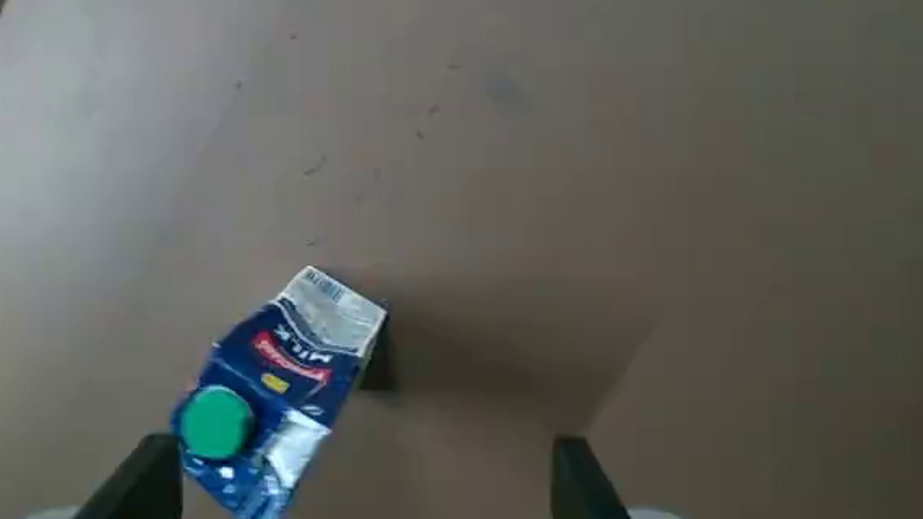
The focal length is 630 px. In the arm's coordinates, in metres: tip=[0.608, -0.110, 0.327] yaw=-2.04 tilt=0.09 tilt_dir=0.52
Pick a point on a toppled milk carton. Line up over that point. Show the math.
Toppled milk carton: pixel (261, 407)
Where the gripper would land: (430, 267)
Error right in the image ~ -0.072 m
Error up in the image ~ -0.042 m
Image right, in the arm's axes = (cos(yaw), sin(yaw)) = (cos(-2.04), sin(-2.04)) = (-0.452, -0.892)
Image up, in the arm's axes = (-sin(yaw), cos(yaw)) = (0.892, -0.452)
Move = error right * image right + error up * image up = -0.072 * (-0.452, -0.892) + (-0.042) * (0.892, -0.452) = (-0.005, 0.083) m
Goal = tip + move = (0.608, -0.110) + (-0.005, 0.083) = (0.603, -0.027) m
Length of the move = sqrt((-0.005)**2 + 0.083**2) = 0.083 m
Lined up to begin with (within 0.02 m)? 0.083 >= 0.02, so no
